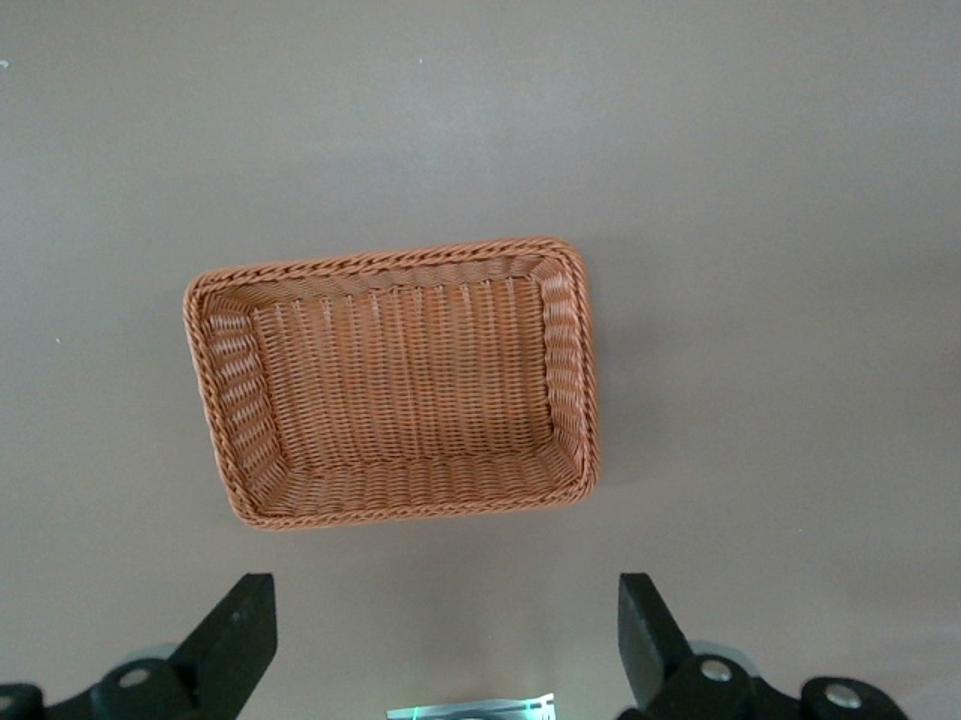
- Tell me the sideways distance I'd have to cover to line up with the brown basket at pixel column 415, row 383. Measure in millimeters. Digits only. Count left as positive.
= +58
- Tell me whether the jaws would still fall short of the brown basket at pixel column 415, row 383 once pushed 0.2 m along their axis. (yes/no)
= Yes.
